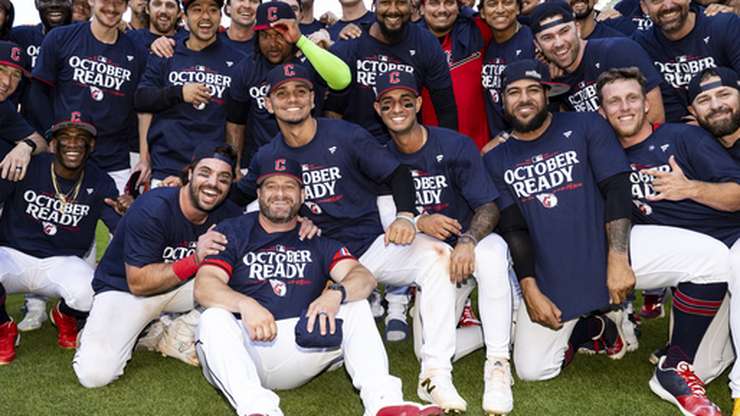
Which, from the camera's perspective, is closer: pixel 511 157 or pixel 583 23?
pixel 511 157

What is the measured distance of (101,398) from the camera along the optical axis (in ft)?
13.8

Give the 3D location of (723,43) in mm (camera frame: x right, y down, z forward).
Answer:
(2821, -1319, 5435)

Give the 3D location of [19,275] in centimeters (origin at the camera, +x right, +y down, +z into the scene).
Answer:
(-294, 57, 523)

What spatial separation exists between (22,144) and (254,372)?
3105 millimetres

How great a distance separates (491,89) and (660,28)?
1431 mm

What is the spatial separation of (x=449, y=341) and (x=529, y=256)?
81cm

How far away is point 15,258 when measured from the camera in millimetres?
5284

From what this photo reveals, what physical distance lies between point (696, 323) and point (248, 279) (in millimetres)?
2902

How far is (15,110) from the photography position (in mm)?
5353

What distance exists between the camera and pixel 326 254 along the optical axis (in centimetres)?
425

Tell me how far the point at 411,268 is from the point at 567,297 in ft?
3.39

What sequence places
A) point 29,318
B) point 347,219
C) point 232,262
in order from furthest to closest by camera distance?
point 29,318 > point 347,219 > point 232,262

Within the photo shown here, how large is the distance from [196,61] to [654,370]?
14.6 feet

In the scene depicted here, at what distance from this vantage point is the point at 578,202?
4498mm

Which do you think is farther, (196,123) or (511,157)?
(196,123)

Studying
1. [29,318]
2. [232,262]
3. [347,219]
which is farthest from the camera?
[29,318]

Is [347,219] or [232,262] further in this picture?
[347,219]

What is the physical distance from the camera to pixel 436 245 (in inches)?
179

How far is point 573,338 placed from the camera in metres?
5.06

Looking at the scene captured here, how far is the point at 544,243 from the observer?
14.7ft

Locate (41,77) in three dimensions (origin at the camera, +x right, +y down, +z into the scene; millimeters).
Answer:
(-2938, -1171, 5550)

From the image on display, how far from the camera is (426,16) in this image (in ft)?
19.2
